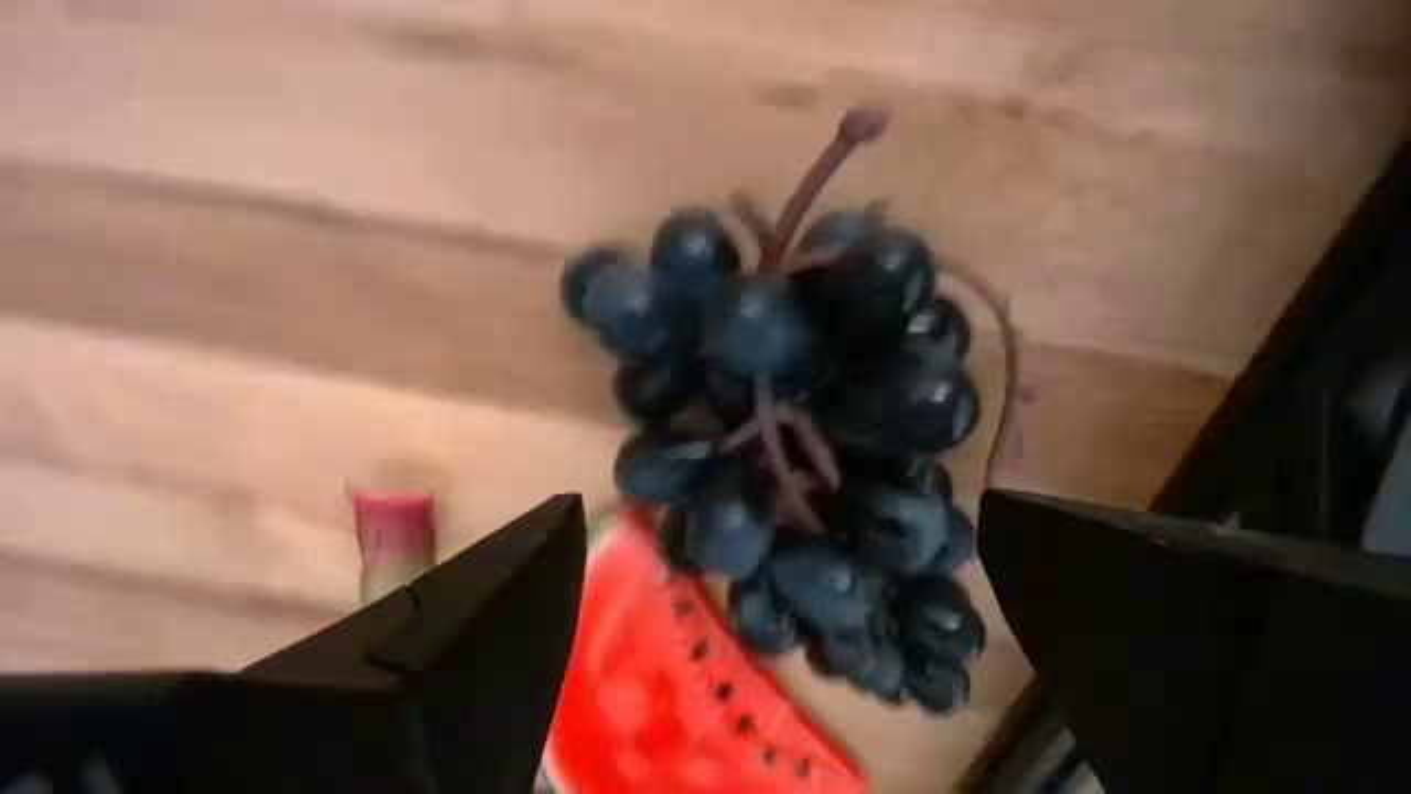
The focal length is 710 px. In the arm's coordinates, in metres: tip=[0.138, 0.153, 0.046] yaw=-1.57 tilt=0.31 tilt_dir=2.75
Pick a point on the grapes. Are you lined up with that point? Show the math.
Grapes: pixel (805, 420)
Spot straight below the gripper: (795, 390)
Error right in the image ≈ 0.003 m
Error up in the image ≈ -0.007 m
Image right, in the arm's axes = (cos(yaw), sin(yaw)) = (cos(-1.57), sin(-1.57)) = (0.001, -1.000)
Image up, in the arm's axes = (-sin(yaw), cos(yaw)) = (1.000, 0.001)
Move = error right · image right + error up · image up = 0.003 · (0.001, -1.000) + (-0.007) · (1.000, 0.001) = (-0.007, -0.003) m
New position = tip + move = (0.138, 0.153) + (-0.007, -0.003) = (0.131, 0.150) m
Distance to move = √((-0.007)² + (-0.003)²) = 0.008 m
Lined up (within 0.02 m)? 0.008 < 0.02, so yes
